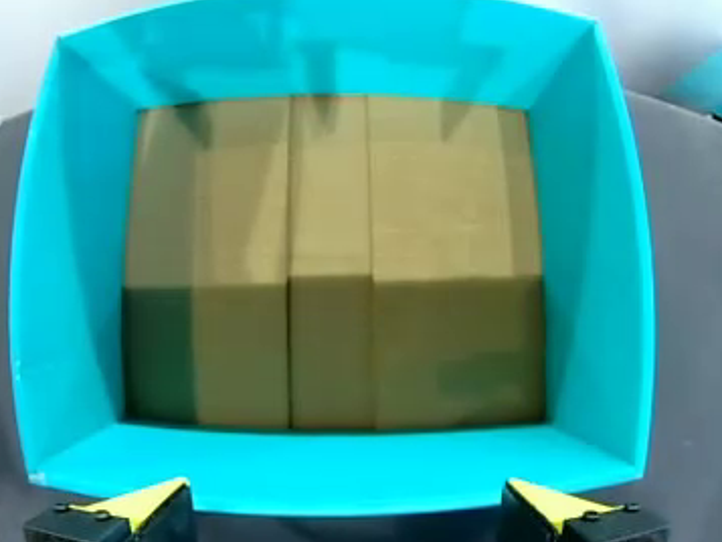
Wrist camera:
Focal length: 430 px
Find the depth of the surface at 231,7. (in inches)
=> Around 9.1 inches.
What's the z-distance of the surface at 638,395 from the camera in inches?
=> Around 8.0 inches.
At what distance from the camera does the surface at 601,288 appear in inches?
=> Around 9.9 inches.
